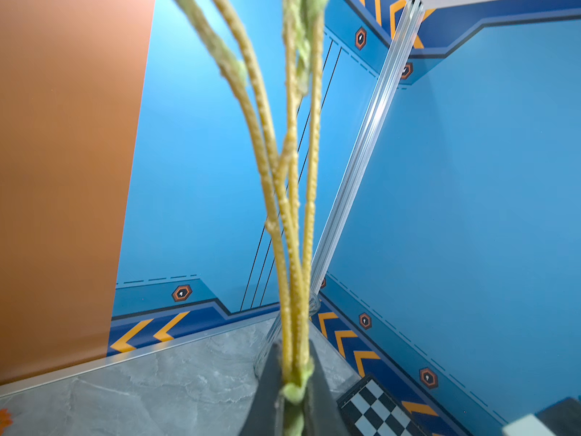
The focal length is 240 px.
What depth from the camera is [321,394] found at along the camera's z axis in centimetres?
6.8

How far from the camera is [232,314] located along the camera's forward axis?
732mm

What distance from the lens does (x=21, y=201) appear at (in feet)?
1.180

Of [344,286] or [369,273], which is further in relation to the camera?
[344,286]

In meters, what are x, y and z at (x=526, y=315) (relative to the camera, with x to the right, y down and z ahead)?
(0.477, 0.185, 0.492)

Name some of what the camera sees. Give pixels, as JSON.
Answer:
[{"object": "held stem", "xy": [292, 234]}]

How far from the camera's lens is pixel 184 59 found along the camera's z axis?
0.409 meters

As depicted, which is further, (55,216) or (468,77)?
(468,77)

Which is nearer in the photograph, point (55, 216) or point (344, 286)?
point (55, 216)

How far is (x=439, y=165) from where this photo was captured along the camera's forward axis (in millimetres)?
619

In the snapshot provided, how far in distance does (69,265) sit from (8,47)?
30.8cm

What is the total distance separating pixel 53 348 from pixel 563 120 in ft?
3.468

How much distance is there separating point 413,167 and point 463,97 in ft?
0.608

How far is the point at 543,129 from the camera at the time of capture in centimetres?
48.2

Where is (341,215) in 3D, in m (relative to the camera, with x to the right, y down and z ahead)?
(0.169, -0.008, 0.811)

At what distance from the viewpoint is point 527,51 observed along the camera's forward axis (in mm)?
504

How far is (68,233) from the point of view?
410 millimetres

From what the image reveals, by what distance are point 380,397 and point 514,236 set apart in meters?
0.459
